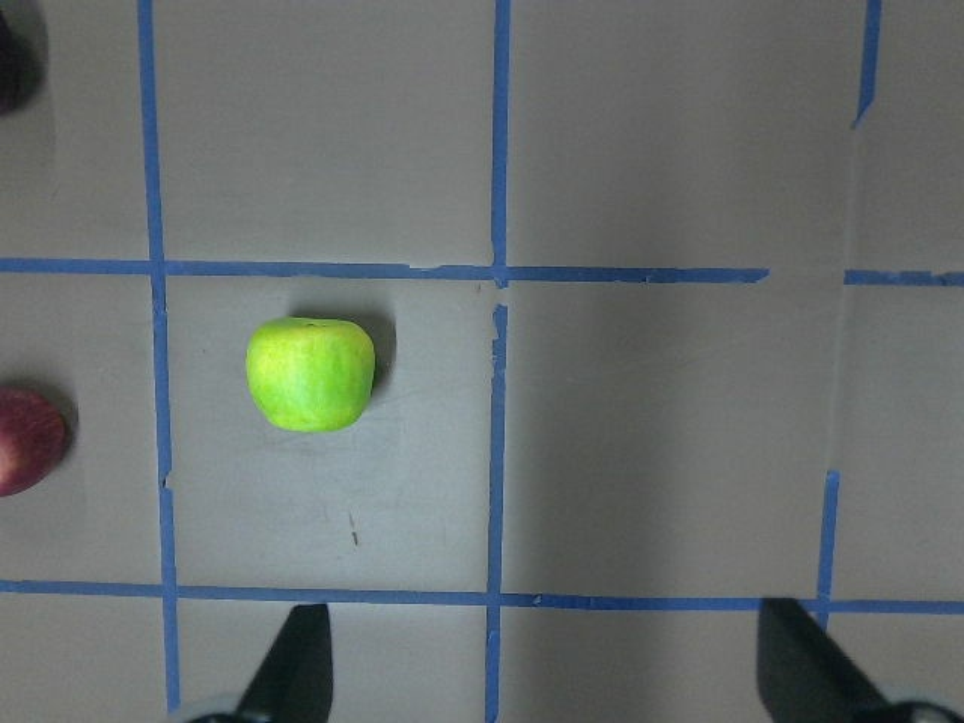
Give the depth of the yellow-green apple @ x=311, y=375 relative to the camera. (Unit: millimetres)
roughly 421 millimetres
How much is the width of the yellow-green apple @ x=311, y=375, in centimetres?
roughly 7.9 centimetres
